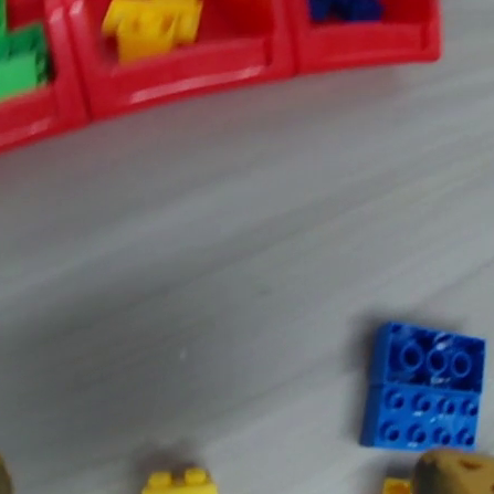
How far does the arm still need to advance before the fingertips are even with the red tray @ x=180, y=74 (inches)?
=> About 7.8 in.
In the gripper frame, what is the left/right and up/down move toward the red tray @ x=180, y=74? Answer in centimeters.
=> 1.2 cm left and 6.6 cm up.
